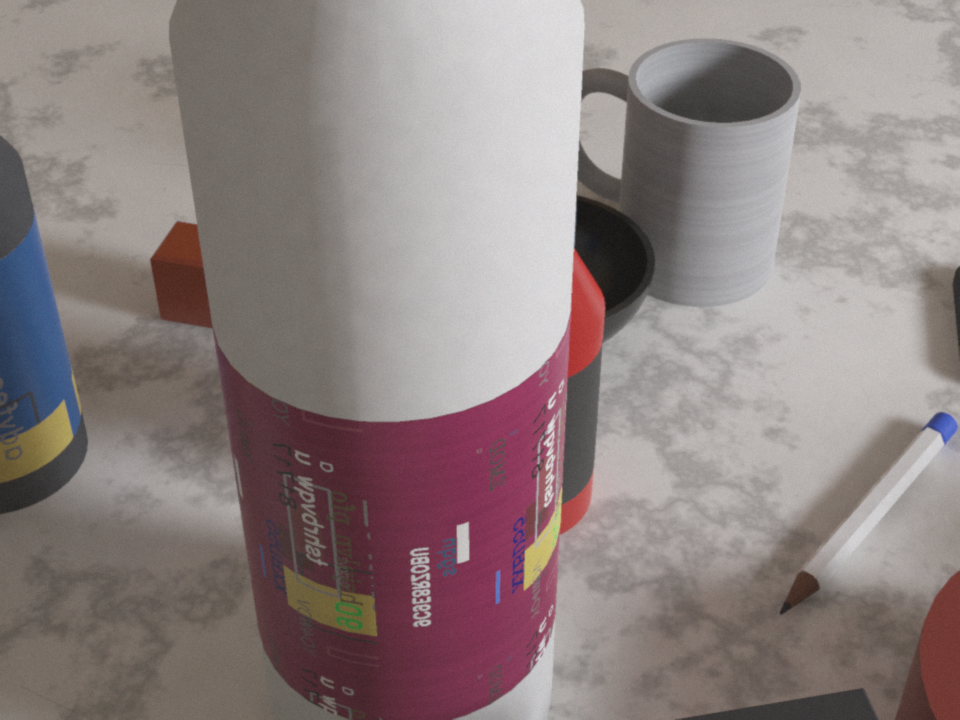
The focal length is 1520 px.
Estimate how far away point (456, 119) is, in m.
0.293
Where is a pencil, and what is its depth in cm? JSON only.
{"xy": [870, 509], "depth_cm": 51.9}
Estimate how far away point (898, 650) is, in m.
0.486
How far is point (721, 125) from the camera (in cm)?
56.1
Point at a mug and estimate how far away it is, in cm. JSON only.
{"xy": [700, 167], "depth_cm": 57.3}
